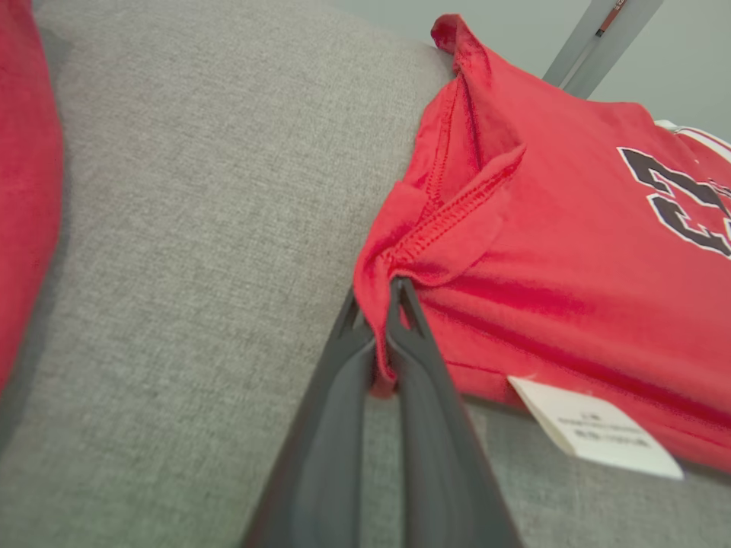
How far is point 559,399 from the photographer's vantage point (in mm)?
104

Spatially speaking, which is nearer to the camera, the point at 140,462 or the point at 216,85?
the point at 140,462

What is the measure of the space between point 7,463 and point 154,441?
29 mm

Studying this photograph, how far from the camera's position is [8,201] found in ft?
0.281

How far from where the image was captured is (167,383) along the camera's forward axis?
3.58 inches

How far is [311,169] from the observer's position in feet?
0.466

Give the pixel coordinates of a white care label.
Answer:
(593,438)

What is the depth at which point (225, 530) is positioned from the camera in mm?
80

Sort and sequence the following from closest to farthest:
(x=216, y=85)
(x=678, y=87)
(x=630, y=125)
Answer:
(x=216, y=85), (x=630, y=125), (x=678, y=87)

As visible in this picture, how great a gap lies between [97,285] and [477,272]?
110 millimetres

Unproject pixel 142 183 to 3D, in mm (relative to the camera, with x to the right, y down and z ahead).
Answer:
(-73, -30, 120)

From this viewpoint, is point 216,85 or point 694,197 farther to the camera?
point 694,197

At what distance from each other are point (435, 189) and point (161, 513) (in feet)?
0.427

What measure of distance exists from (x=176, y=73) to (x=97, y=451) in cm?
14.9

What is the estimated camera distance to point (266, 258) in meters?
0.116

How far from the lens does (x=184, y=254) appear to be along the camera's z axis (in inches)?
4.32

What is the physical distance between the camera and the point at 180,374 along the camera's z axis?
0.093 meters

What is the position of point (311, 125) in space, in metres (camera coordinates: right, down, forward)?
(-0.023, -0.064, 0.157)
